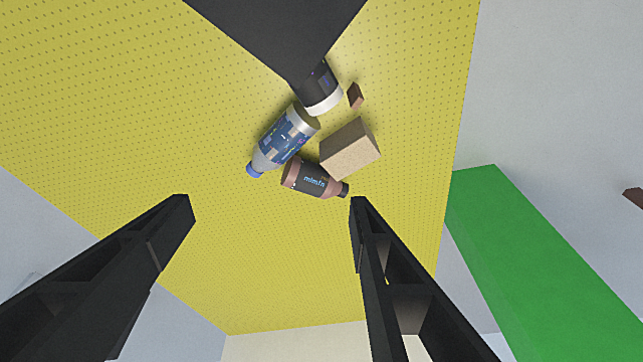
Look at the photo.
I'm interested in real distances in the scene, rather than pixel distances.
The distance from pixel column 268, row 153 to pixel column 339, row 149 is 10.7 cm.
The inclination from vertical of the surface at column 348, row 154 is 89°.
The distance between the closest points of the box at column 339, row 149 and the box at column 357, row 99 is 3.7 cm.
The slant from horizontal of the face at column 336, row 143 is 90°.
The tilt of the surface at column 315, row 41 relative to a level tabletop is 0°.
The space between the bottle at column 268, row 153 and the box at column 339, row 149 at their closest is 2.9 cm.
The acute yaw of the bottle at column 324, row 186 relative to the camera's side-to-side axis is 27°.
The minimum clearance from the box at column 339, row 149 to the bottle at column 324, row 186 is 0.8 cm.
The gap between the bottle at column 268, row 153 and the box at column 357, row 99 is 5.8 cm.
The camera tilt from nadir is 41°.
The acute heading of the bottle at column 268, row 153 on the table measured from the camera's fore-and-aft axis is 46°.
